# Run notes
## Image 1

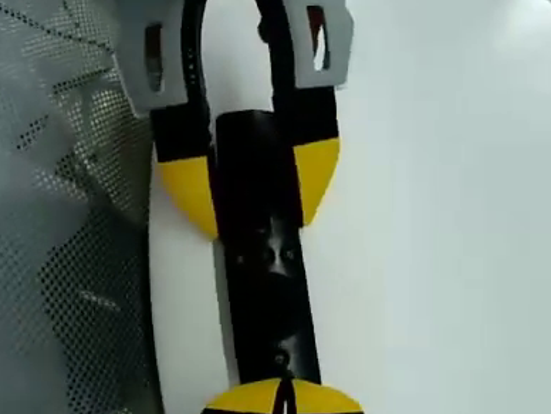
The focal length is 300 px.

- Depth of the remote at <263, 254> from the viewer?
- Approx. 13.0 cm
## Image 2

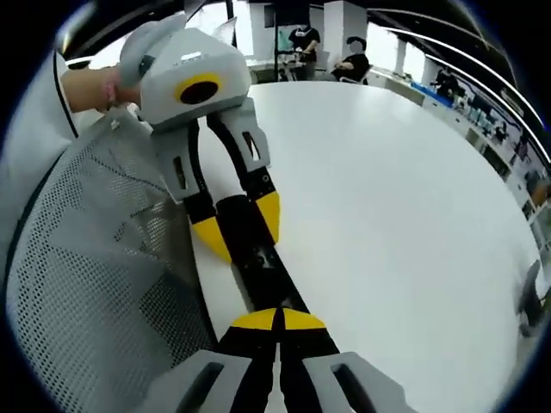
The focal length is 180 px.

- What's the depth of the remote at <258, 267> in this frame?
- Approx. 14.3 cm
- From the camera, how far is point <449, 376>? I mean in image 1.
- Approx. 13.1 cm
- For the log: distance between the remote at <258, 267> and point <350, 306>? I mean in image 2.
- Approx. 8.8 cm
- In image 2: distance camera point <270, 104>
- Approx. 41.7 cm
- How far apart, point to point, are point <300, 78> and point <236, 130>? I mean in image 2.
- Approx. 249.2 cm
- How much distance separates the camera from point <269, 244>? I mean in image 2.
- Approx. 15.7 cm
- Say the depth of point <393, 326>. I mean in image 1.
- Approx. 14.2 cm
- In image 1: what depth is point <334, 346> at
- Approx. 13.7 cm
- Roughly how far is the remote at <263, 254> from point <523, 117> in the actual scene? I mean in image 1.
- Approx. 28.1 cm
